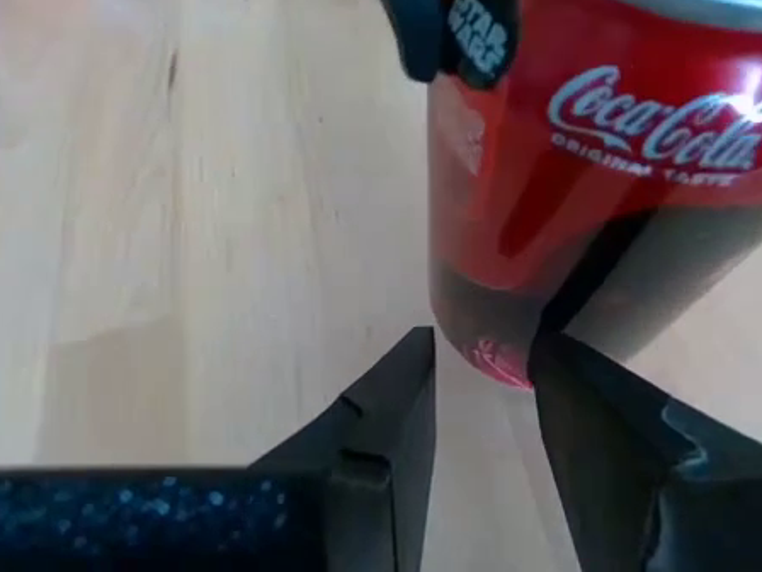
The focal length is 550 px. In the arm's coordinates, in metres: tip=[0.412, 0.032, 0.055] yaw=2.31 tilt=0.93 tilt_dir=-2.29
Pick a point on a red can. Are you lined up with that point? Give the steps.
Red can: at (665, 89)
Going straight down, the gripper lands at: (507, 436)
Gap right in the picture: about 0.022 m
Gap up in the picture: about 0.004 m
Picture right, in the arm's axes = (cos(yaw), sin(yaw)) = (cos(2.31), sin(2.31)) = (-0.674, 0.739)
Picture up, in the arm's axes = (-sin(yaw), cos(yaw)) = (-0.739, -0.674)
Move = gap right * picture right + gap up * picture up = 0.022 * (-0.674, 0.739) + 0.004 * (-0.739, -0.674) = (-0.018, 0.014) m
New position = tip + move = (0.412, 0.032) + (-0.018, 0.014) = (0.394, 0.046) m
Length of the move = sqrt((-0.018)^2 + 0.014^2) = 0.023 m
Lined up (within 0.02 m)? 0.023 >= 0.02, so no
